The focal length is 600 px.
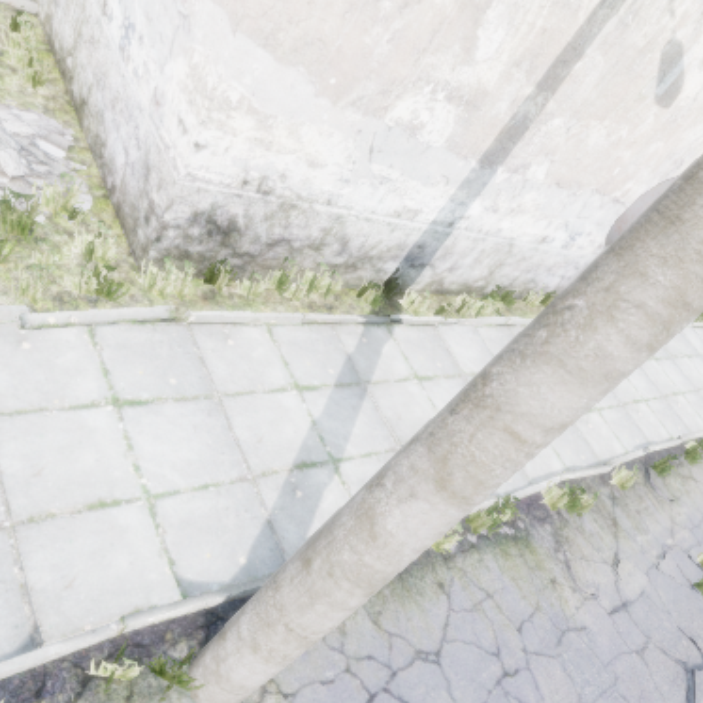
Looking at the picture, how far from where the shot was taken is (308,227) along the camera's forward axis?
764cm

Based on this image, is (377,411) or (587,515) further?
(587,515)

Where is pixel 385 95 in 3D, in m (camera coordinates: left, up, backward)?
(-0.40, 2.69, -6.51)

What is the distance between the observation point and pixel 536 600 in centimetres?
674

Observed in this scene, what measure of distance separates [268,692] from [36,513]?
7.46 feet

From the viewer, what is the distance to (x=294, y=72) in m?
5.90

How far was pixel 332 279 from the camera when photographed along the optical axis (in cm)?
871

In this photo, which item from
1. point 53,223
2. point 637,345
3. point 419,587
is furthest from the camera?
point 53,223

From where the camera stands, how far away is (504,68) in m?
6.86

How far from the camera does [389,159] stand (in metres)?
7.27

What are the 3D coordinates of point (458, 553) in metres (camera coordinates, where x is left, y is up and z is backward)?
(-1.25, -2.30, -6.66)

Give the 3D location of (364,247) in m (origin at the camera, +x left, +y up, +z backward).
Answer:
(-0.23, 1.41, -8.42)

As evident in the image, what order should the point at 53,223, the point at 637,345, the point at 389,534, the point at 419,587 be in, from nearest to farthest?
1. the point at 637,345
2. the point at 389,534
3. the point at 419,587
4. the point at 53,223

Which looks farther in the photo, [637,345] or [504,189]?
[504,189]

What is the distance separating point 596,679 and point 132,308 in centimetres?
650

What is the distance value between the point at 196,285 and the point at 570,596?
232 inches

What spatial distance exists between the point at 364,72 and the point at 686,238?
16.8 ft

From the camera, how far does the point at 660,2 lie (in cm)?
701

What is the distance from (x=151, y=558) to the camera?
504 centimetres

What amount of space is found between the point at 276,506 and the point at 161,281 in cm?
279

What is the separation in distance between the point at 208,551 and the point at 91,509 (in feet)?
3.25

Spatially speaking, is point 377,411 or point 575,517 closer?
point 377,411

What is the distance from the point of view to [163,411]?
6.10 m
